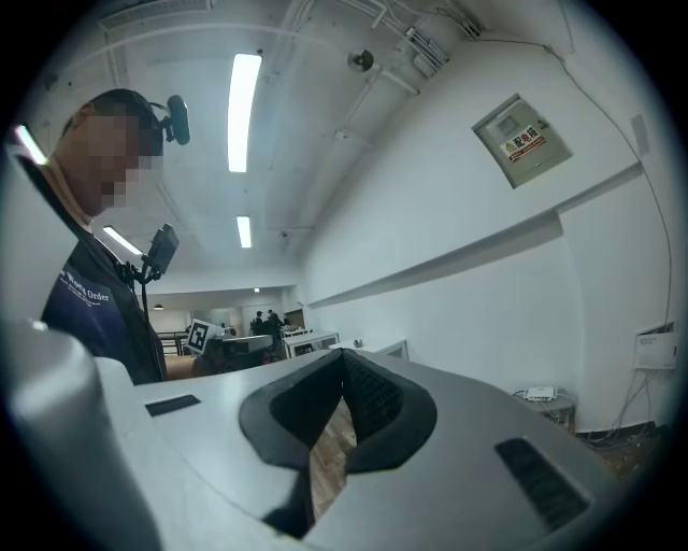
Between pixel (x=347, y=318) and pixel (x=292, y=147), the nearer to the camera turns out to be pixel (x=292, y=147).
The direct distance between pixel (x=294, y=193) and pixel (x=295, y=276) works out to 276 cm.
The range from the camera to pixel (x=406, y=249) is 147 cm.
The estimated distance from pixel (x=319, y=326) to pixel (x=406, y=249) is 362 cm.
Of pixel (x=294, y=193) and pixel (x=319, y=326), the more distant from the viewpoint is pixel (x=319, y=326).
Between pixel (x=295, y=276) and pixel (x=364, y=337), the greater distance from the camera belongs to pixel (x=295, y=276).
